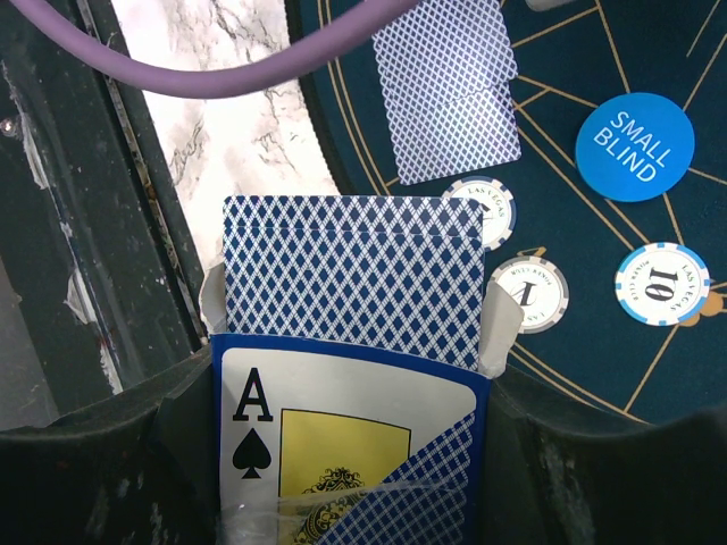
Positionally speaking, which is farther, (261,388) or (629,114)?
(629,114)

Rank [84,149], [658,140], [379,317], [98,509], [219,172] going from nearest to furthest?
1. [98,509]
2. [379,317]
3. [658,140]
4. [219,172]
5. [84,149]

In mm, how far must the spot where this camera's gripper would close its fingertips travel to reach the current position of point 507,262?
114

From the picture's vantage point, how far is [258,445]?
0.345 ft

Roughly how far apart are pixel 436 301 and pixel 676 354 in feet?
0.596

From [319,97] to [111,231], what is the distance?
0.554 ft

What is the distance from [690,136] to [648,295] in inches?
2.97

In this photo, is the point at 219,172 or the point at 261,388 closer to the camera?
the point at 261,388

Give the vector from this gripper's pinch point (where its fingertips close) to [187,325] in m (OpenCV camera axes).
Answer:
(-0.112, 0.013, 0.143)

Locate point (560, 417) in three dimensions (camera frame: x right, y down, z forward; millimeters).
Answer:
(31, 23, 71)

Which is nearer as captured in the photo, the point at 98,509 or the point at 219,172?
the point at 98,509

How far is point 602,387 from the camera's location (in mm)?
223

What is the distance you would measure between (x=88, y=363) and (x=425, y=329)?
0.984 feet

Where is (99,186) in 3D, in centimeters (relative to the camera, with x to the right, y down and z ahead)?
(-18.0, -6.0, 29.7)

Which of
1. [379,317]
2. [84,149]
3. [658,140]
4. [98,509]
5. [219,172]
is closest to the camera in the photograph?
[98,509]

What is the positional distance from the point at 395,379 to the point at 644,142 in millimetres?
184

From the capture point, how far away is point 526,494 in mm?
70

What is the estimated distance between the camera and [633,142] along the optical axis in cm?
20.7

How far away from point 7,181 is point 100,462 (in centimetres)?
34.4

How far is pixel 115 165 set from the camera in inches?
11.54

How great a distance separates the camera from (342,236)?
0.100 m

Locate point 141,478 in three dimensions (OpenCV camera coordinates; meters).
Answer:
(-0.037, 0.033, 0.072)

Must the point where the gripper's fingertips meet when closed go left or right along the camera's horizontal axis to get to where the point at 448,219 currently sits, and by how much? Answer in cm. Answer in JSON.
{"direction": "right", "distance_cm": 2.3}

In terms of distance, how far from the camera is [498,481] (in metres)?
0.086

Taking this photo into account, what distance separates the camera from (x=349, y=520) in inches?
4.08

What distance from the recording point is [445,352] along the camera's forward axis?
0.318ft

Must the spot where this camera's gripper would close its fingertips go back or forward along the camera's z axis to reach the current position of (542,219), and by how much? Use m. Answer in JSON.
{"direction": "forward", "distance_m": 0.075}
